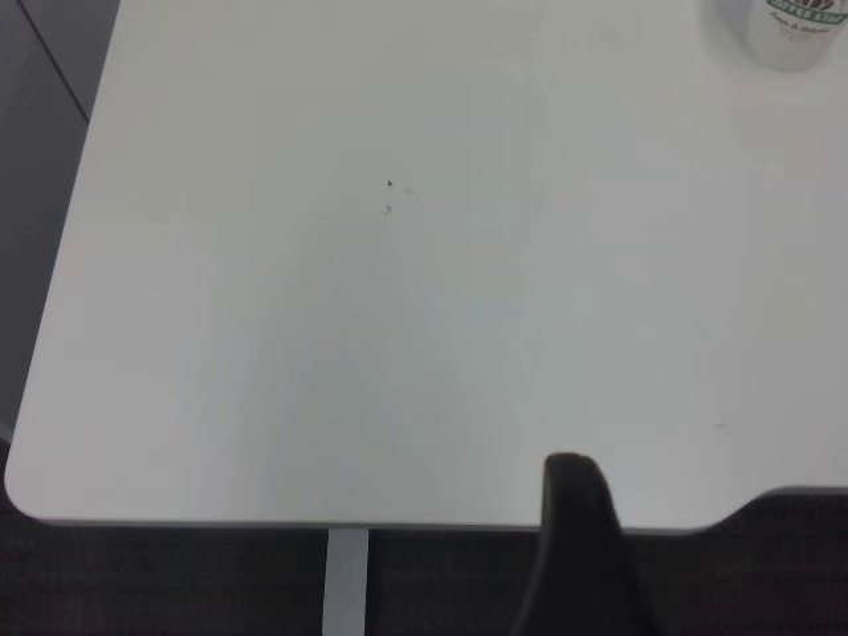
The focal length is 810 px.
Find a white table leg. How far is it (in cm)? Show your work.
Location: (346, 582)
Edges: (325, 582), (366, 583)
Apparent size = √((366 - 325)² + (583 - 582)²) = 41 px
True size ≈ 6.1 cm
Depth = focal length × true size / apparent size = 810 × 6.1 / 41 = 120.5 cm
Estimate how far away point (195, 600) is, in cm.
121.6
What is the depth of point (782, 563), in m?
1.22
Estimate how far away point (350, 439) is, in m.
0.49
